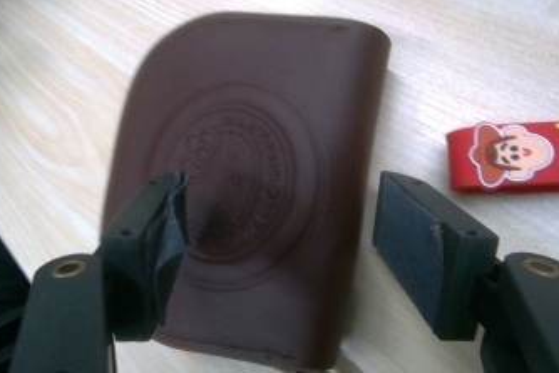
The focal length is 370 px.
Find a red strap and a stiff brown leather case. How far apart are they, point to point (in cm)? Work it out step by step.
Red strap: at (531, 156), depth ≈ 8.8 cm
Stiff brown leather case: at (250, 112), depth ≈ 11.1 cm
Difference in the image plane ≈ 7.0 cm
Depth difference = 11.1 − 8.8 = 2.3 cm
Straight-line distance = √(difference in the image plane² + depth difference²) = √(7.0² + 2.3²) = 7.4 cm
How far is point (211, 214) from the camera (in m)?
0.113
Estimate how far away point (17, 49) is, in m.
0.219
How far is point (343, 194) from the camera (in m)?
0.102
